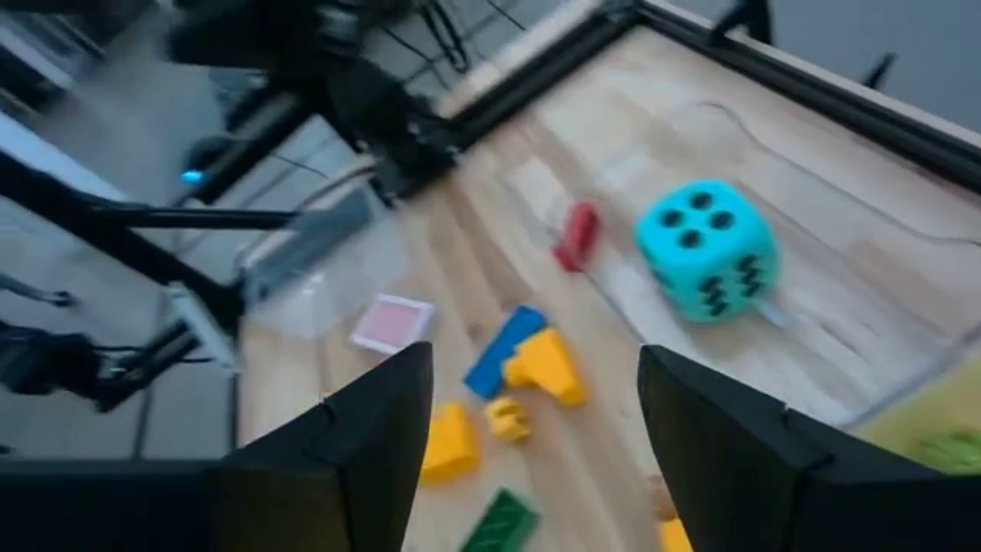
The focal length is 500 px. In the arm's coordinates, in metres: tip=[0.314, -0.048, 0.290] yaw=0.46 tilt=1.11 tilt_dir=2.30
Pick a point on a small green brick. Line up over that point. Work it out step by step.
Small green brick: at (509, 520)
Where the gripper would land: below the picture
Error right in the picture ≈ -0.145 m
Error up in the picture ≈ 0.044 m
Picture right, in the arm's axes = (cos(yaw), sin(yaw)) = (cos(0.46), sin(0.46)) = (0.896, 0.444)
Picture up, in the arm's axes = (-sin(yaw), cos(yaw)) = (-0.444, 0.896)
Move = error right × picture right + error up × picture up = -0.145 × (0.896, 0.444) + 0.044 × (-0.444, 0.896) = (-0.149, -0.025) m
New position = tip + move = (0.314, -0.048) + (-0.149, -0.025) = (0.165, -0.073) m
Distance to move = √((-0.149)² + (-0.025)²) = 0.151 m
Already lined up (within 0.02 m)? 0.151 ≥ 0.02, so no
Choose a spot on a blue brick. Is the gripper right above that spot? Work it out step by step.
Blue brick: at (526, 322)
Where the gripper would land: below the picture
Error right in the picture ≈ -0.122 m
Error up in the picture ≈ 0.218 m
Picture right, in the arm's axes = (cos(yaw), sin(yaw)) = (cos(0.46), sin(0.46)) = (0.896, 0.444)
Picture up, in the arm's axes = (-sin(yaw), cos(yaw)) = (-0.444, 0.896)
Move = error right × picture right + error up × picture up = -0.122 × (0.896, 0.444) + 0.218 × (-0.444, 0.896) = (-0.206, 0.141) m
New position = tip + move = (0.314, -0.048) + (-0.206, 0.141) = (0.108, 0.093) m
Distance to move = √((-0.206)² + 0.141²) = 0.250 m
Lined up (within 0.02 m)? 0.250 ≥ 0.02, so no
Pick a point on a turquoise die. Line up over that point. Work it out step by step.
Turquoise die: at (702, 235)
Where the gripper would land: below the picture
Error right in the picture ≈ 0.050 m
Error up in the picture ≈ 0.197 m
Picture right, in the arm's axes = (cos(yaw), sin(yaw)) = (cos(0.46), sin(0.46)) = (0.896, 0.444)
Picture up, in the arm's axes = (-sin(yaw), cos(yaw)) = (-0.444, 0.896)
Move = error right × picture right + error up × picture up = 0.050 × (0.896, 0.444) + 0.197 × (-0.444, 0.896) = (-0.043, 0.199) m
New position = tip + move = (0.314, -0.048) + (-0.043, 0.199) = (0.271, 0.151) m
Distance to move = √((-0.043)² + 0.199²) = 0.204 m
Already lined up (within 0.02 m)? 0.204 ≥ 0.02, so no
